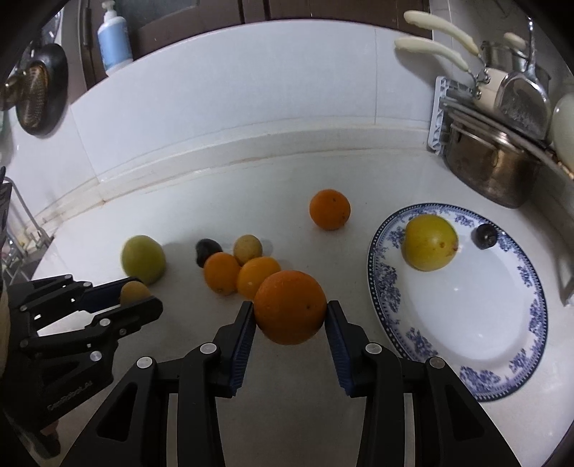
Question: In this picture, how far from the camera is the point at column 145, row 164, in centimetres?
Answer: 32.7 cm.

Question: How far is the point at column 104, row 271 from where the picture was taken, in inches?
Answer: 8.1 in.

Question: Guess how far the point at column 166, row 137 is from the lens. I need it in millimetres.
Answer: 309 mm.

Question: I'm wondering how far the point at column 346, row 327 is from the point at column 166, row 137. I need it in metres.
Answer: 0.399 m.

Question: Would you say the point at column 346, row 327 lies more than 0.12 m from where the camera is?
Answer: No.

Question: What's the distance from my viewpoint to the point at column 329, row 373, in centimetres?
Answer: 12.5 cm.

